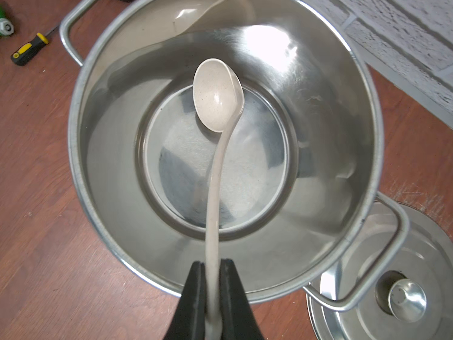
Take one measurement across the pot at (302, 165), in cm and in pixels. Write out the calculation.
Real span ≈ 25.7 cm
Edge pixels: (68, 144), (383, 144)
Apparent span = 383 - 68 = 315 px
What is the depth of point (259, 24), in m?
0.22
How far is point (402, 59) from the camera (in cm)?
36.0
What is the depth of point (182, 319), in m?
0.06
